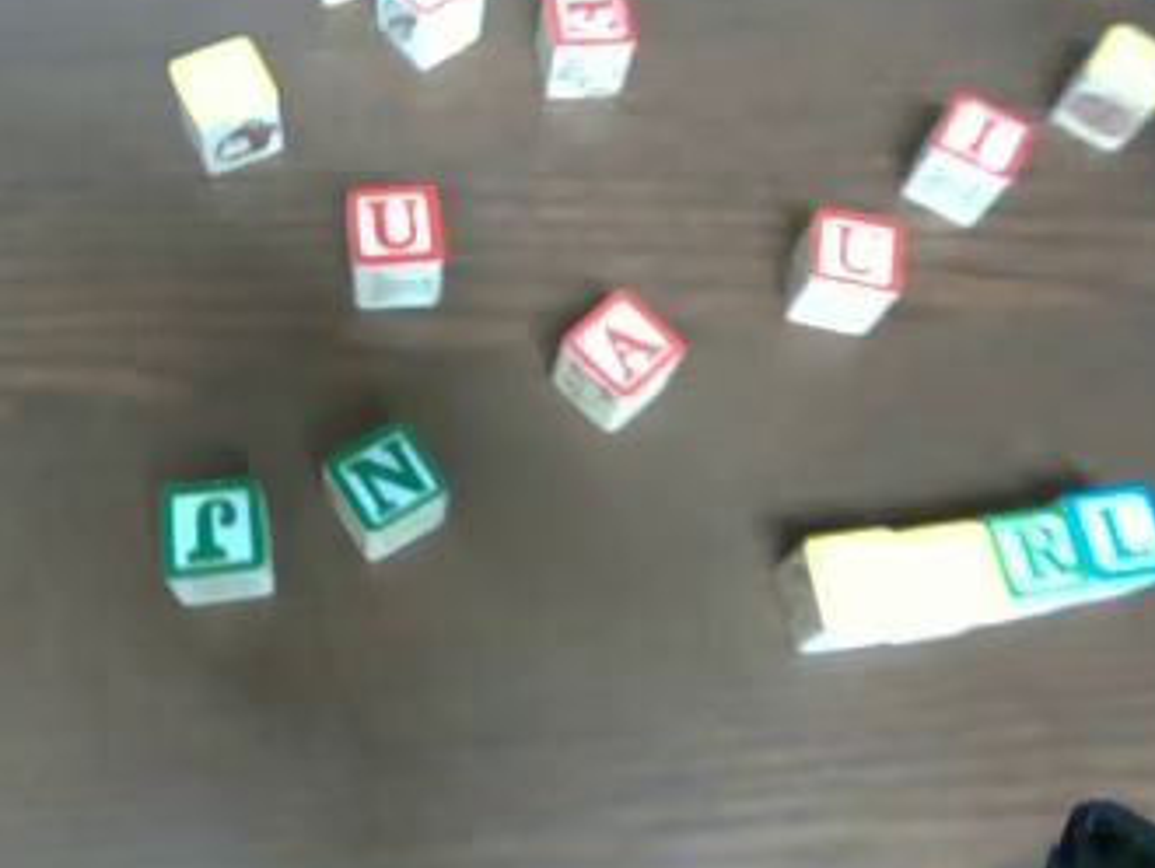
**Question:** Compared to 6 centimeters, is the yellow-faced cube seen at (229, 92) wider?
**Answer:** no

